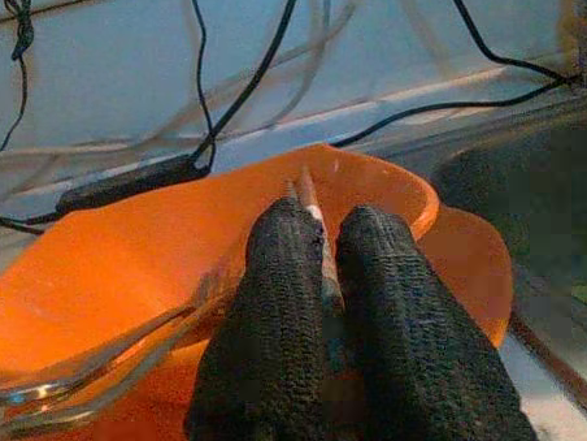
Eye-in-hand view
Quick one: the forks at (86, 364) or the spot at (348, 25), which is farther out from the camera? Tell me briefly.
The spot at (348, 25).
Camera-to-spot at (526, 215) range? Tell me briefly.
0.483 m or so.
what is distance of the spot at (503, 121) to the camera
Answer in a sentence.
It's 0.488 m away.
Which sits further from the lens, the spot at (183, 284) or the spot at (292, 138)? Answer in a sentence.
The spot at (292, 138) is further.
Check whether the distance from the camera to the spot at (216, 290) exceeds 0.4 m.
no
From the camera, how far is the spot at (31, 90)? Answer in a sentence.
Its depth is about 0.490 m.
